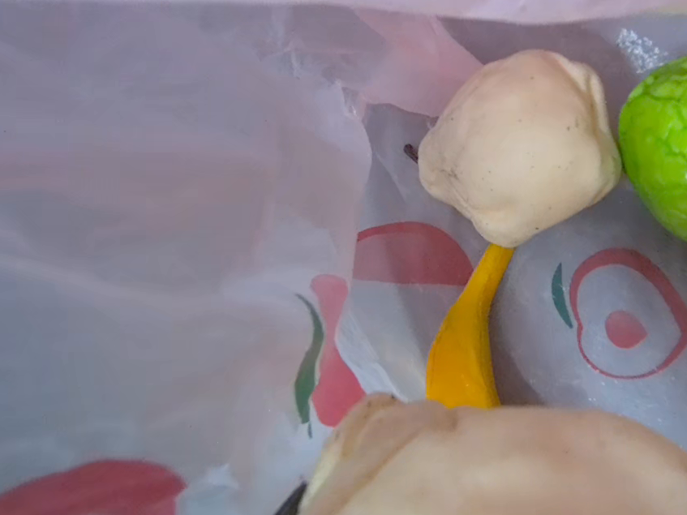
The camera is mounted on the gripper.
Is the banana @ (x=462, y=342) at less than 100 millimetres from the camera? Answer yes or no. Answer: No
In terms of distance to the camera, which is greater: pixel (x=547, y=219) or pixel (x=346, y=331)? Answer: pixel (x=346, y=331)
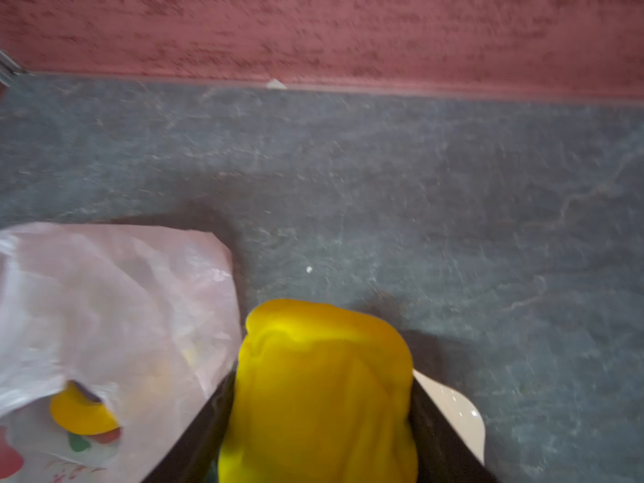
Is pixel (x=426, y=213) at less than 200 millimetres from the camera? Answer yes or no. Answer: No
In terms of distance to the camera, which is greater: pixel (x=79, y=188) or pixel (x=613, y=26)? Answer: pixel (x=79, y=188)
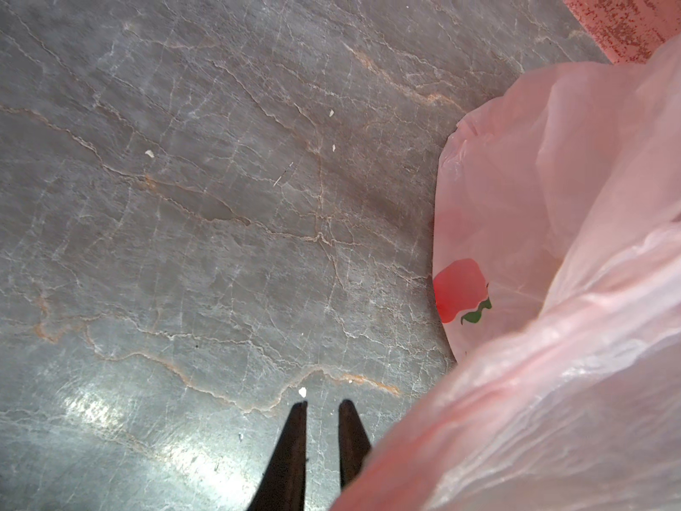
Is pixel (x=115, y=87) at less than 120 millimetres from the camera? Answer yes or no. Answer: No
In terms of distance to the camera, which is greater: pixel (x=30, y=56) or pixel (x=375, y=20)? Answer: pixel (x=375, y=20)
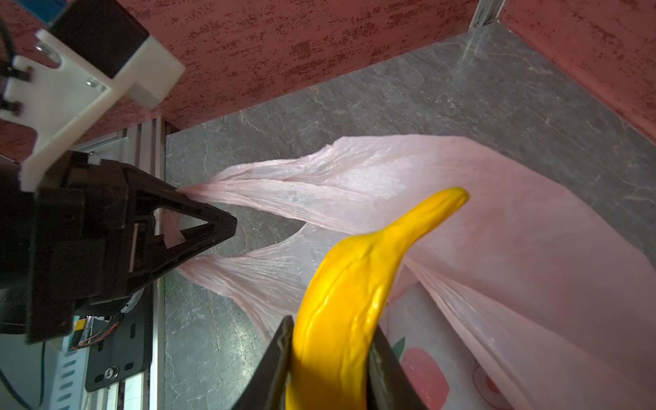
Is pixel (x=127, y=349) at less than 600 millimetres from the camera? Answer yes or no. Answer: Yes
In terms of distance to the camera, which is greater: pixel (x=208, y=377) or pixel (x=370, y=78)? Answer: pixel (x=370, y=78)
